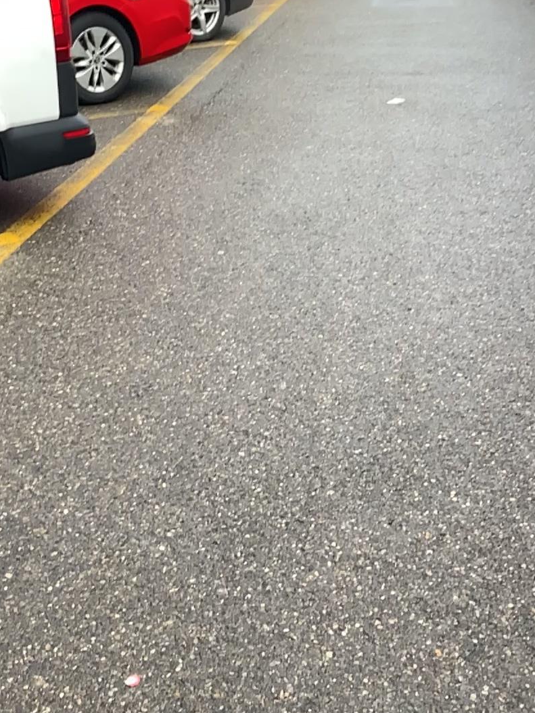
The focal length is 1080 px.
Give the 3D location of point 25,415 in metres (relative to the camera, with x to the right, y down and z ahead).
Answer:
(-0.76, 0.19, 3.37)

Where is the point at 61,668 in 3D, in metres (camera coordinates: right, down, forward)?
(-0.44, 0.67, 2.27)

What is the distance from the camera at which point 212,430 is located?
3.29m

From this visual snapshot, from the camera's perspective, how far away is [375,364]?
12.3 feet

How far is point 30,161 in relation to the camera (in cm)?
502

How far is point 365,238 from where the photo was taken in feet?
16.1

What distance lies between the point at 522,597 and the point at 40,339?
213cm

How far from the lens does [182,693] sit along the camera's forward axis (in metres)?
2.20

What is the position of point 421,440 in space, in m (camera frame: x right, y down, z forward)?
(0.46, 0.25, 3.23)

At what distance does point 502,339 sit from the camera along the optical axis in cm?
395

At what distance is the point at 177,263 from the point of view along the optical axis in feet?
15.3

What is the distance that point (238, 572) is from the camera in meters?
2.60

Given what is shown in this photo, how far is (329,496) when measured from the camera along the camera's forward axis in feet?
9.60
